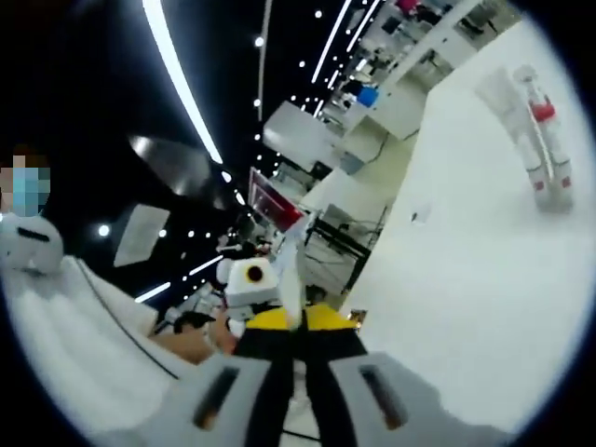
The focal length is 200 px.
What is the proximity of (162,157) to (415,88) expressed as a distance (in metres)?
2.883

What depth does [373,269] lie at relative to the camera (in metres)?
0.461

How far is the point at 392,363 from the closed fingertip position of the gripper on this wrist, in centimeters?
7.8

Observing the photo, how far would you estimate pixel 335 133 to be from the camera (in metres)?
3.527

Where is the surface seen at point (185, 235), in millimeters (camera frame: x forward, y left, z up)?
(4115, 2732, -325)

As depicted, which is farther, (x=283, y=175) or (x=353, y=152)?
(x=283, y=175)

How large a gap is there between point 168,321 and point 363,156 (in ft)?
20.181

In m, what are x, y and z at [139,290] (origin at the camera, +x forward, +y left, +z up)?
(2.957, 3.472, -1.485)

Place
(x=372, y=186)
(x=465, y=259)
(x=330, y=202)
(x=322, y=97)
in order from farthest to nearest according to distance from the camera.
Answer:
(x=322, y=97)
(x=372, y=186)
(x=330, y=202)
(x=465, y=259)

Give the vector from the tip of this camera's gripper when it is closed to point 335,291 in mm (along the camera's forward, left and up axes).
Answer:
(1847, -378, -700)

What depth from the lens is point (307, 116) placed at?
4398 mm

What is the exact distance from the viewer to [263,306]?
23.6 centimetres

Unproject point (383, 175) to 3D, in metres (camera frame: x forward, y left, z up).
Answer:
(2.681, -1.256, 0.693)

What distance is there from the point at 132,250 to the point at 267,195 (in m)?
2.510

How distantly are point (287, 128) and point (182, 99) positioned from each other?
3176mm

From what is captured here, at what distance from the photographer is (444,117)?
0.450 metres

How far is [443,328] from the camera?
0.192 meters

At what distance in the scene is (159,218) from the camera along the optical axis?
89.41 inches

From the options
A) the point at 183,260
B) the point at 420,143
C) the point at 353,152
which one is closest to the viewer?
the point at 420,143

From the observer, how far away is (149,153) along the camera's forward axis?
19.12 inches

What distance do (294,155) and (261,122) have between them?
124.0 cm

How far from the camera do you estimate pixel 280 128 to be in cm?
434.5

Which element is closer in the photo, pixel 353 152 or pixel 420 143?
pixel 420 143

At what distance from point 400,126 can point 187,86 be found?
2785 mm

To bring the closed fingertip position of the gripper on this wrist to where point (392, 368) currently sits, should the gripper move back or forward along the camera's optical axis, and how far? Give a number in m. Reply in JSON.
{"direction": "back", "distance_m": 0.076}

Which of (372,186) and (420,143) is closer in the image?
(420,143)

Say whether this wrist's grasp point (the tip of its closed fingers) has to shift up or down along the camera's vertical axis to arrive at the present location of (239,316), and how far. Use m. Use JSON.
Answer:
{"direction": "down", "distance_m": 0.070}
